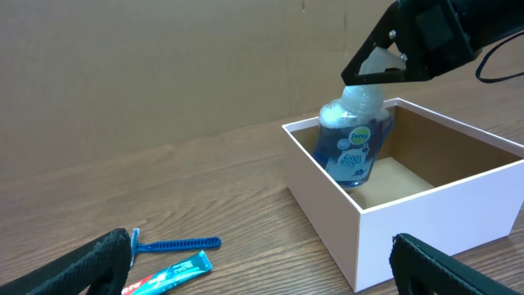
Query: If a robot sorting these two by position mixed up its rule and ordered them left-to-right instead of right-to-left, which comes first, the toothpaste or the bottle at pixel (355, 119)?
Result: the toothpaste
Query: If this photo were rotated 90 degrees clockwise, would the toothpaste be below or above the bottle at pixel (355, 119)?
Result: above
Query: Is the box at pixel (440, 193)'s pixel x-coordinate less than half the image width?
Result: no
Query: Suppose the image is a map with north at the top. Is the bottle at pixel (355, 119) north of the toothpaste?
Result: yes
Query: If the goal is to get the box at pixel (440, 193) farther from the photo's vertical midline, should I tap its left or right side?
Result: left
